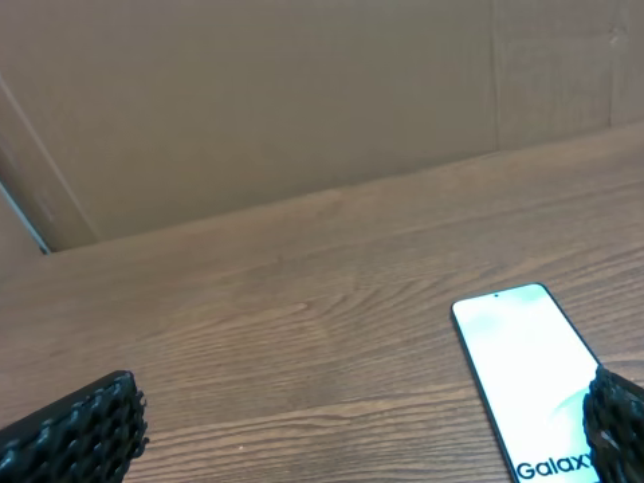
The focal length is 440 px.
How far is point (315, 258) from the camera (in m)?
0.47
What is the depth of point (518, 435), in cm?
24.3
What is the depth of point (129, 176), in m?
0.67
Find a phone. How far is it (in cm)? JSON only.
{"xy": [533, 361], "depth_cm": 28.2}
